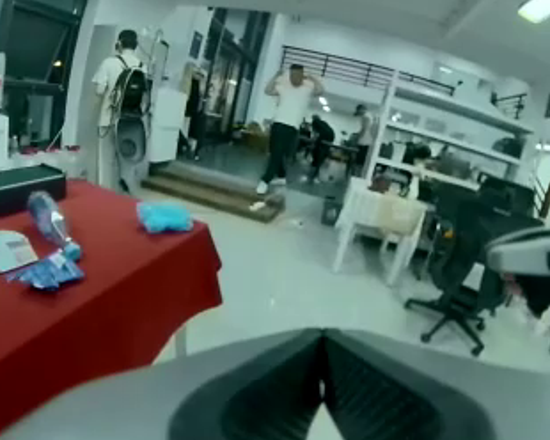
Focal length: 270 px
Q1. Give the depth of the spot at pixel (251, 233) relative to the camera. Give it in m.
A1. 2.732 meters

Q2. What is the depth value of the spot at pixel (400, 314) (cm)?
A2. 179.8 centimeters

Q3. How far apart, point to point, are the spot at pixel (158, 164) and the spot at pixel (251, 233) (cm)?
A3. 189.3 centimeters

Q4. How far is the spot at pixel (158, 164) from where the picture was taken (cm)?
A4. 363.6 centimeters

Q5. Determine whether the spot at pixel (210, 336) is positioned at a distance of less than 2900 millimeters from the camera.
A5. Yes

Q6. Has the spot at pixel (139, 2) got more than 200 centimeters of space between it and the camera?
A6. Yes

